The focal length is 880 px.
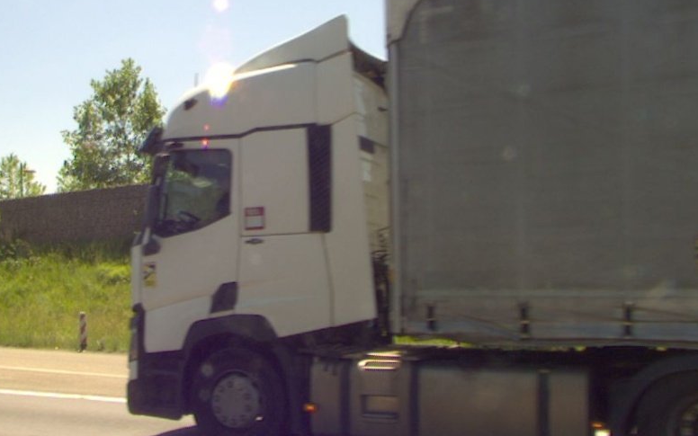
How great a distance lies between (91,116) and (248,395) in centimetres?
3865

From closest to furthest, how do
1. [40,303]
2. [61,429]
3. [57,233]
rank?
1. [61,429]
2. [40,303]
3. [57,233]

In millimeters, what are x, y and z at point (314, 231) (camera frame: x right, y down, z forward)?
(-318, 113, 7849)

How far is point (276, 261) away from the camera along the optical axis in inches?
313

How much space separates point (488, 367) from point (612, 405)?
52.4 inches

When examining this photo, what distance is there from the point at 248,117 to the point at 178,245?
1343mm

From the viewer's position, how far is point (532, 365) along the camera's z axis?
732 centimetres

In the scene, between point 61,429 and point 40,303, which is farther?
point 40,303

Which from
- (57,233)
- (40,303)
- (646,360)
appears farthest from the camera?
(57,233)

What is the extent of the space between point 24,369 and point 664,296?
1335 centimetres

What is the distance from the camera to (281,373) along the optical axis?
8.02 metres

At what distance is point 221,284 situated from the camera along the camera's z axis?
8.13 metres

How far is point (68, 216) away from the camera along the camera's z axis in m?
35.8

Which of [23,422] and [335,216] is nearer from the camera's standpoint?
[335,216]

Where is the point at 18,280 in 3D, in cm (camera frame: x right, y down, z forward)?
(-1324, 236, 3384)

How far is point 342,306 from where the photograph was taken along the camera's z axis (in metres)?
7.68

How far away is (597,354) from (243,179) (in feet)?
10.8

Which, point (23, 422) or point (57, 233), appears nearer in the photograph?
point (23, 422)

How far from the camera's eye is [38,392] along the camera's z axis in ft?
41.2

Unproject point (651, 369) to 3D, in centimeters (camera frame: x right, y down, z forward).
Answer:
(220, 109, 704)

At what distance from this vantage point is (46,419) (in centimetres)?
997

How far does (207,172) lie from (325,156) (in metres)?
1.98

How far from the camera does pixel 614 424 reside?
8.58m
